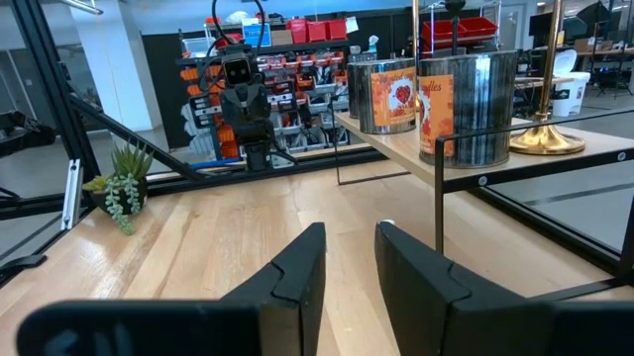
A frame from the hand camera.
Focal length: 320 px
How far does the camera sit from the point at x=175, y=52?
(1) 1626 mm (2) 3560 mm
2

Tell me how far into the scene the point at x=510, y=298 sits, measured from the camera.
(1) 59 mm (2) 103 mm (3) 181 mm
1

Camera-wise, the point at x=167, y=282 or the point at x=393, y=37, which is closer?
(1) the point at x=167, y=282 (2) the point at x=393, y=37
1

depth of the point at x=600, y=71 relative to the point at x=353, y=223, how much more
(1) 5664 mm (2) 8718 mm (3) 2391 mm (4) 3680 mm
4

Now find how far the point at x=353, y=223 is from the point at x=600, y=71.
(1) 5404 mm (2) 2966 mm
1

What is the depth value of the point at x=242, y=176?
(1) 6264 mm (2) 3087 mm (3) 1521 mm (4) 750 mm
4

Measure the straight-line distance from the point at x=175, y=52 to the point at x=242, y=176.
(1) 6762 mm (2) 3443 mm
2

